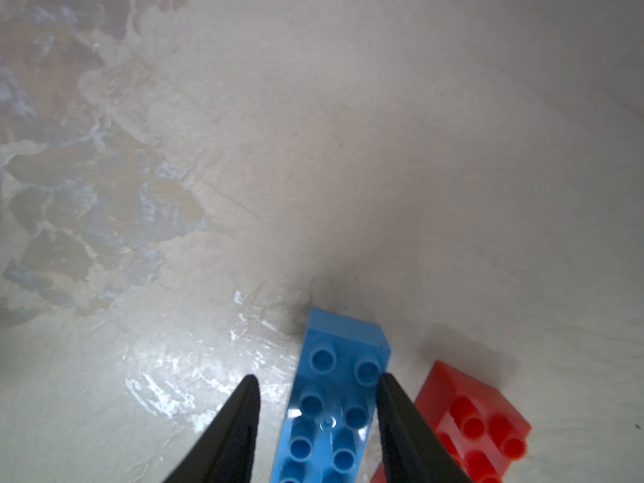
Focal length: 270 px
Q: Camera-to-red brick at [475, 417] range? Tell me briefly.
A: About 3.9 inches.
Q: I'd like the distance from the camera to the light blue oblong brick at [329, 417]. Tell me briefly.
A: Close to 3.7 inches.
Q: i need the depth for the surface at [221, 38]
Tell me briefly.
A: Somewhere near 4.2 inches.
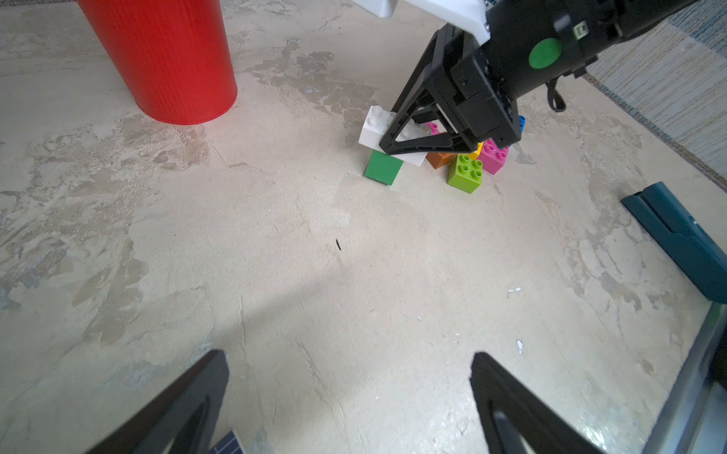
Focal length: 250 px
Q: Camera-to-green square plastic brick at [383, 168] range? Tell me briefly.
A: About 10.5 inches.
Q: I'd like the distance from the camera to the lime square plastic brick at [465, 173]. Tell me briefly.
A: Close to 11.4 inches.
Q: i need the depth for the surface at [107, 204]
Tell me briefly.
A: Somewhere near 8.7 inches.
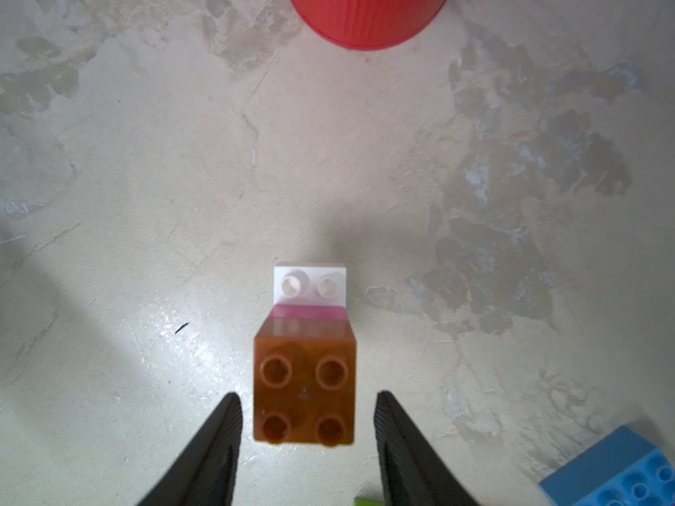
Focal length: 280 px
Q: Camera-to-brown brick at [305, 384] range? Tell me briefly.
A: About 3.4 inches.
Q: I'd like the distance from the camera to the surface at [581, 233]. Tell me briefly.
A: Close to 7.7 inches.
Q: i need the depth for the surface at [524, 243]
Tell me briefly.
A: Somewhere near 7.6 inches.
